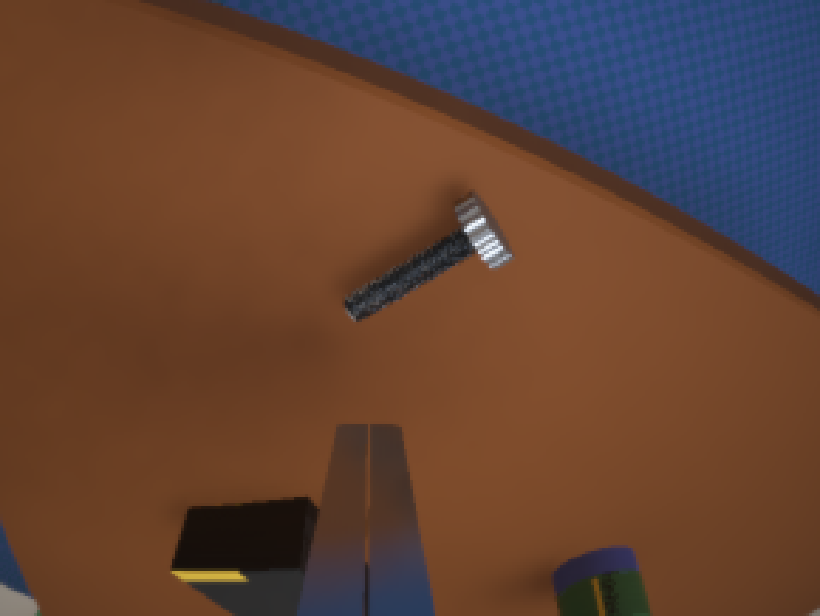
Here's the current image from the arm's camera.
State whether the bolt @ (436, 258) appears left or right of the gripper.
Right.

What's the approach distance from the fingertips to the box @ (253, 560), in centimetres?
Approximately 1.3 centimetres.

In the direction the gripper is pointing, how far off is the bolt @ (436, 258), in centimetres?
Approximately 3.0 centimetres.

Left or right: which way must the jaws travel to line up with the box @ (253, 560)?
Left.

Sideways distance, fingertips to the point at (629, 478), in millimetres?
114 millimetres to the right.

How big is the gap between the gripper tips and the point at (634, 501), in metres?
Approximately 0.176 metres.

